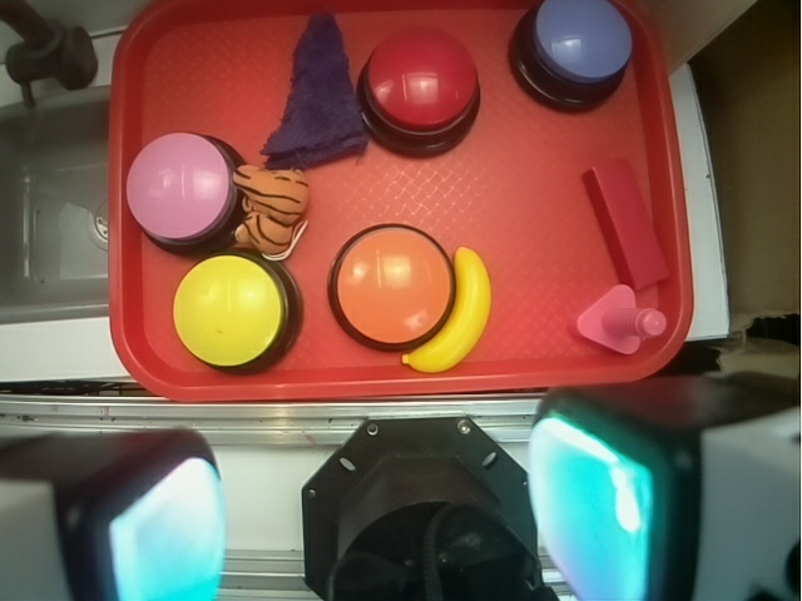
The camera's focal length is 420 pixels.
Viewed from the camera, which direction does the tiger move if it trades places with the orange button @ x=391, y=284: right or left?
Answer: right
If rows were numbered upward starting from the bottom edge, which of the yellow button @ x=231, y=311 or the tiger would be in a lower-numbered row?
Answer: the yellow button
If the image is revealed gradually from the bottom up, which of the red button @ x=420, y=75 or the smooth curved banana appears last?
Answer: the red button
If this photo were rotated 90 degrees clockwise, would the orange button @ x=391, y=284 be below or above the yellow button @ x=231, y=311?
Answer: below
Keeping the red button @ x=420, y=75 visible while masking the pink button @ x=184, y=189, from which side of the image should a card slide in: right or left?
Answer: left
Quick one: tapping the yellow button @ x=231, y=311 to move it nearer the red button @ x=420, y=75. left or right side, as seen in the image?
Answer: left
